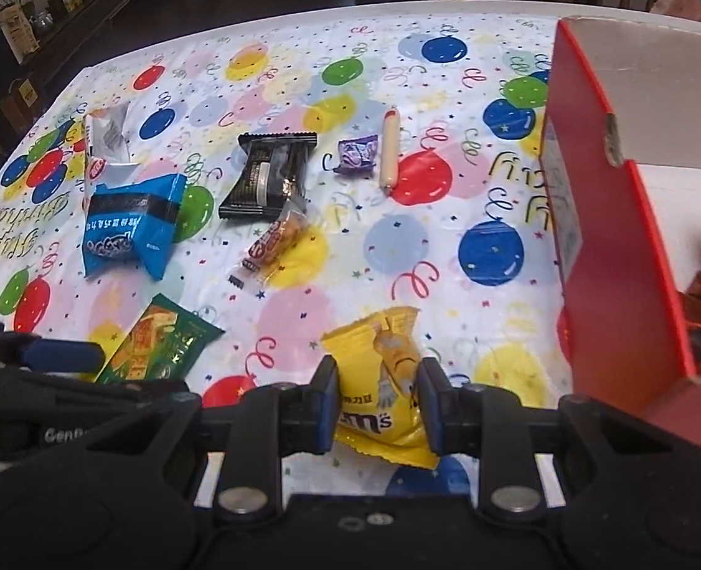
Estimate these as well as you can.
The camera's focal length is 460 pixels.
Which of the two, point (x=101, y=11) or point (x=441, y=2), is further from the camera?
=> Point (x=101, y=11).
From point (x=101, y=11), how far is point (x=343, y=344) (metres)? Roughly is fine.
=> Roughly 3.22 meters.
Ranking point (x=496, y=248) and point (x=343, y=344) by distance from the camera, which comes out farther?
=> Point (x=496, y=248).
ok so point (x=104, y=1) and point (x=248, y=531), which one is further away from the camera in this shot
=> Point (x=104, y=1).
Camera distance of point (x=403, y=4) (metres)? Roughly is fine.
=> Roughly 0.46 meters.
